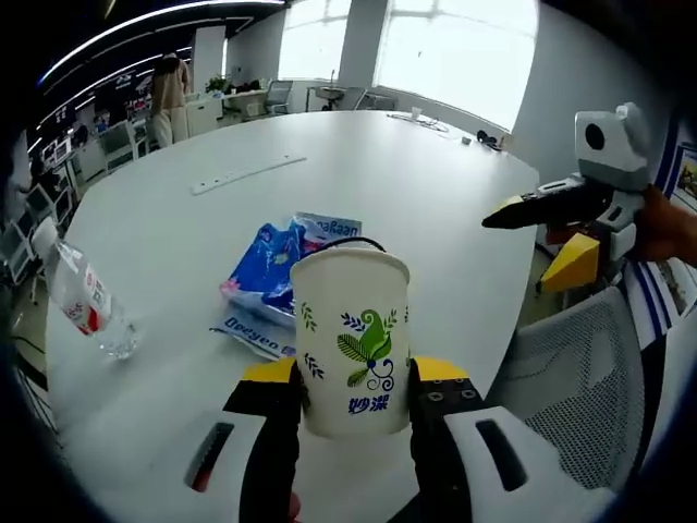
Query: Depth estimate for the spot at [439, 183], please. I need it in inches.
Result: 20.8
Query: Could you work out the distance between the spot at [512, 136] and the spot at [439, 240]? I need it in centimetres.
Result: 160.0
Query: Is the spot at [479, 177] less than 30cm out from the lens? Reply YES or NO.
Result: NO
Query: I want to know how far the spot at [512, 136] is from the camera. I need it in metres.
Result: 1.224
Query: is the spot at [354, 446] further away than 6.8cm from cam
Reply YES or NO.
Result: YES
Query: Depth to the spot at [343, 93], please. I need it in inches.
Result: 92.4
